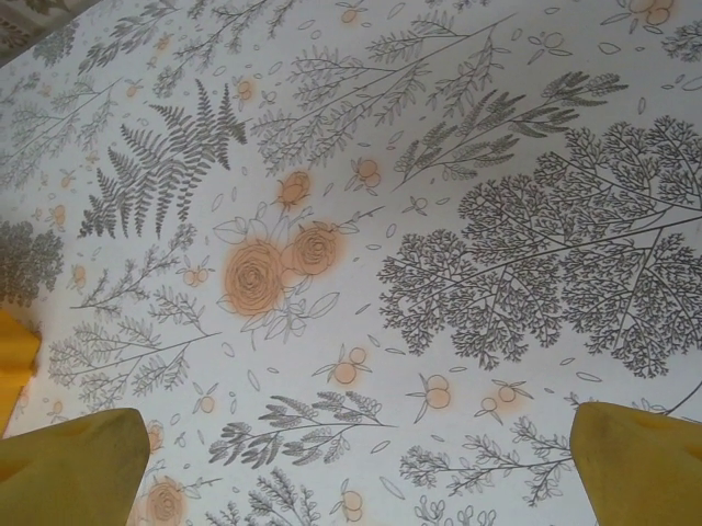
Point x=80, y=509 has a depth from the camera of 0.073 meters.
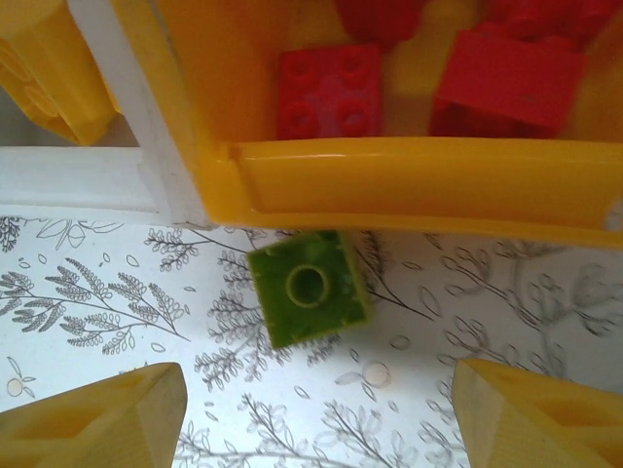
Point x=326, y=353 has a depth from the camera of 0.135 meters.
